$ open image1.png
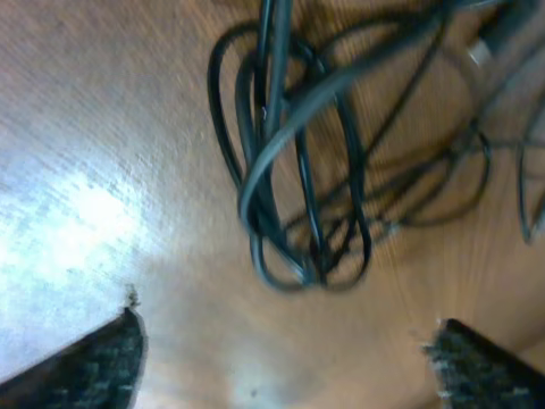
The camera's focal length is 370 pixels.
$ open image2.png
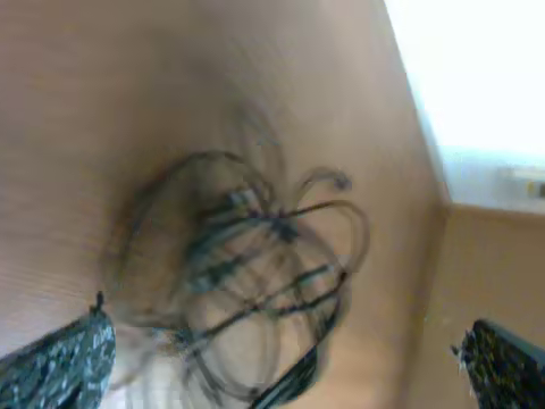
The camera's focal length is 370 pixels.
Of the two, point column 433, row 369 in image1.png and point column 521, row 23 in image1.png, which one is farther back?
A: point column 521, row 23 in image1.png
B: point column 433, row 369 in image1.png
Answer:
B: point column 433, row 369 in image1.png
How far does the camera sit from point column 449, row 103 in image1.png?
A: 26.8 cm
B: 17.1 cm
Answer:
B: 17.1 cm
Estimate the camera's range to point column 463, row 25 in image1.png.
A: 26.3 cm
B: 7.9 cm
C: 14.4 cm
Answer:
C: 14.4 cm
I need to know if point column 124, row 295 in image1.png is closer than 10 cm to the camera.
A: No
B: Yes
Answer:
A: No
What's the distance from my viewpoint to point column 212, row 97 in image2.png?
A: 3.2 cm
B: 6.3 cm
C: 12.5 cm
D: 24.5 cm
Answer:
D: 24.5 cm
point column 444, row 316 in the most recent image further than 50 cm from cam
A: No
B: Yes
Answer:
B: Yes
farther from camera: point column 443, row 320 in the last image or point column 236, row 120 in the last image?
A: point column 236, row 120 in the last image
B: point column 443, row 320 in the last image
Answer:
B: point column 443, row 320 in the last image
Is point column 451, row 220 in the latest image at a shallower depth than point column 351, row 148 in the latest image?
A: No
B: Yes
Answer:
A: No
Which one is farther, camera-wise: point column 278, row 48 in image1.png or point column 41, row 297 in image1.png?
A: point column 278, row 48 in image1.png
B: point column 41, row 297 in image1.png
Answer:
B: point column 41, row 297 in image1.png
